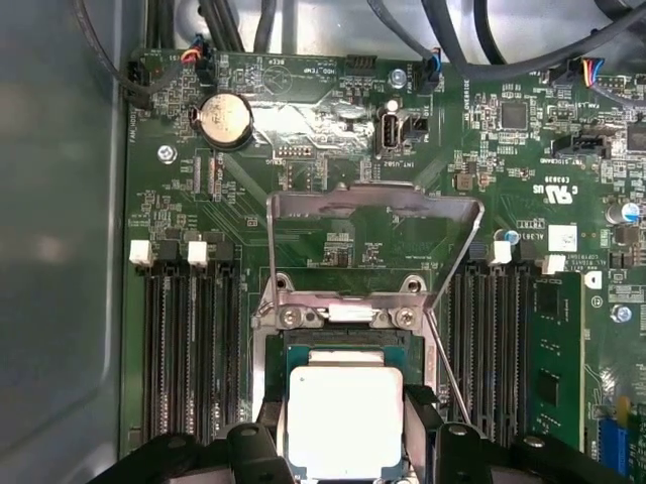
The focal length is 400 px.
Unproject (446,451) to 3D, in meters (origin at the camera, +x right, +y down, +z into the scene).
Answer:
(0.032, 0.052, 0.100)

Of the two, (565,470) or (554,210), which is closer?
(565,470)

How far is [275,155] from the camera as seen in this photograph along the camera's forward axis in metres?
0.17

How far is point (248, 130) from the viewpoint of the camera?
0.16m

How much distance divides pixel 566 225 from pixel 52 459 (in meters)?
0.21

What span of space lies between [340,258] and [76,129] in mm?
106

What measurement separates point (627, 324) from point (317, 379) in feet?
0.46

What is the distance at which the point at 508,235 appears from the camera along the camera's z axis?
0.17 m

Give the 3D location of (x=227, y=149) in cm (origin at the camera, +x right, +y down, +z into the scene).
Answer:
(-3.9, -4.1, 16.5)

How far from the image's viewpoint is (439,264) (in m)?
0.17

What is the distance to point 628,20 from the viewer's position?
0.16 metres

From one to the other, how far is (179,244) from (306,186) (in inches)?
2.21

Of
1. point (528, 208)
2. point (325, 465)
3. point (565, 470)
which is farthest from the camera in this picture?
point (528, 208)

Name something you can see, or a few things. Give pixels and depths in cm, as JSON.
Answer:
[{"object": "thin metal lever rod", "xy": [450, 374], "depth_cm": 16.8}, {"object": "round coin battery", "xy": [224, 120], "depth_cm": 16.0}, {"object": "green memory stick", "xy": [555, 364], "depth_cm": 15.1}, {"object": "cpu", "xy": [345, 413], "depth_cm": 15.0}]

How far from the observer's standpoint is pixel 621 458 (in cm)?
16.4

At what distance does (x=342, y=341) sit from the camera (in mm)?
157

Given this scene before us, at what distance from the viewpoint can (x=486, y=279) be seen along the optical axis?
16.7 cm
